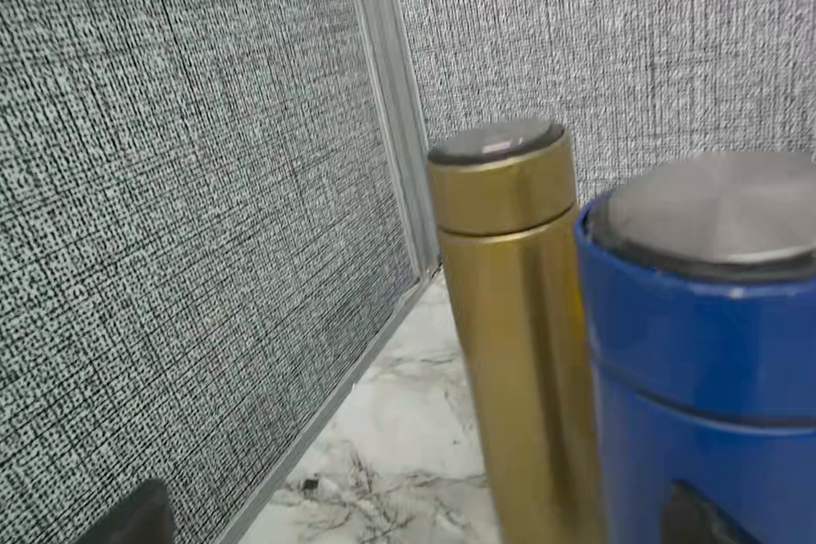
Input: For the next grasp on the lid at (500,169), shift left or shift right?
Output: Right.
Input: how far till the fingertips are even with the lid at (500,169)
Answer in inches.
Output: 4.4 inches.
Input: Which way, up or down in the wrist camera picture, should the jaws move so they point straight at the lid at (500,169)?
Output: Up.
